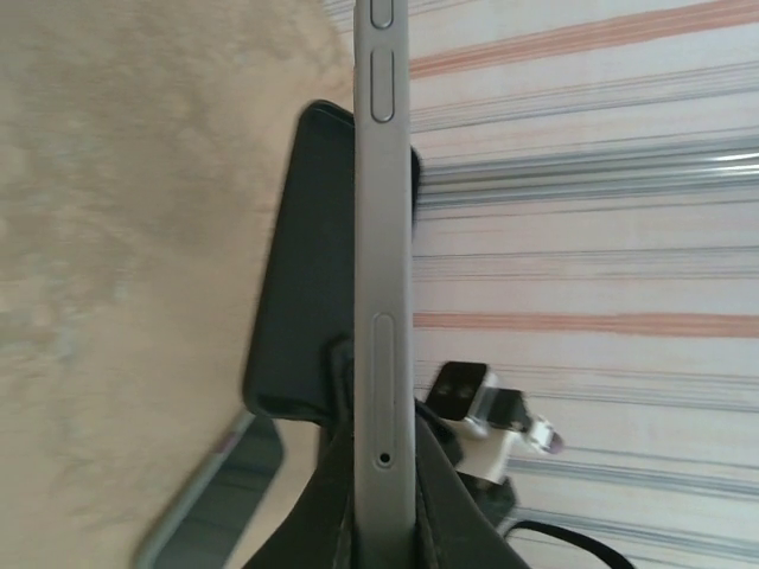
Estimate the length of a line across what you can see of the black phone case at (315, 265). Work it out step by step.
Actual size ≈ 14.7 cm
Opposite edges: (284, 417), (348, 113)
Size in pixels = sqrt((348 - 284)^2 + (417 - 113)^2) = 311 px
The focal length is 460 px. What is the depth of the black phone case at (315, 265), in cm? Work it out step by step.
Distance from the camera = focal length * actual size / size in pixels = 460 * 14.7 / 311 = 21.7 cm
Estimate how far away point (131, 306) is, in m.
0.27
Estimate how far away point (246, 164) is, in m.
0.38
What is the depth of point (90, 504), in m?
0.25
